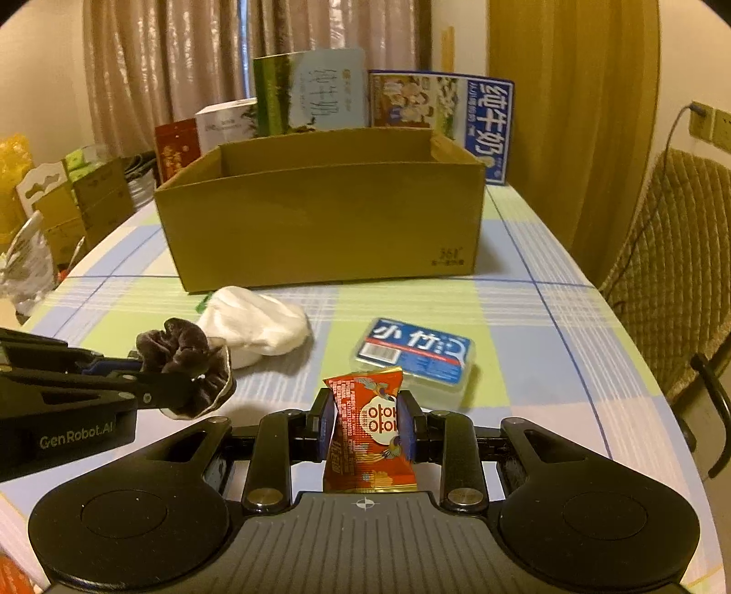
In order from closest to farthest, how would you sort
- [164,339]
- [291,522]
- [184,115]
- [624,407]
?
[291,522], [164,339], [624,407], [184,115]

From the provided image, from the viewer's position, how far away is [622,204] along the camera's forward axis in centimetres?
72.0

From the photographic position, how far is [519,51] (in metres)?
0.519

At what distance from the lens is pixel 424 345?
24.8 centimetres

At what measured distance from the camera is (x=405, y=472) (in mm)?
125

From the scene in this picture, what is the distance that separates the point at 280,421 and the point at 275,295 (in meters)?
0.284

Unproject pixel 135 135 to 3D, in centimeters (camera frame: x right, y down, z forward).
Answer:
(-125.7, -99.8, 137.1)

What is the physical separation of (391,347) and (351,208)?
145 millimetres

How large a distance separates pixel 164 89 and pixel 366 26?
996 millimetres

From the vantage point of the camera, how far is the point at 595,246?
811 mm

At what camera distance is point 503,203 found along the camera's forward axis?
56.0 centimetres

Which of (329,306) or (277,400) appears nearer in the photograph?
(277,400)

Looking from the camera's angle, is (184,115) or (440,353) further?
(184,115)

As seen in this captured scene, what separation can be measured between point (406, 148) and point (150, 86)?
5.180 feet

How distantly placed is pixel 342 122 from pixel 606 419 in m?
0.608

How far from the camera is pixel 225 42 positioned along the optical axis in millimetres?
1086

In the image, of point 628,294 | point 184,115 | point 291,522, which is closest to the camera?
point 291,522

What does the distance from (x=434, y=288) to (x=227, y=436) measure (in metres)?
0.306

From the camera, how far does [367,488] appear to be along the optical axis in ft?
0.398

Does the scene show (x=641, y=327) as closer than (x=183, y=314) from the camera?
No

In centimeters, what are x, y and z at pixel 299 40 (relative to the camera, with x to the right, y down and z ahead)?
(-28.2, -120.6, 111.5)

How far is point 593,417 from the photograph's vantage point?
0.217m

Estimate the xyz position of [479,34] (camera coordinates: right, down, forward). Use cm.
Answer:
(26.4, -64.8, 55.4)
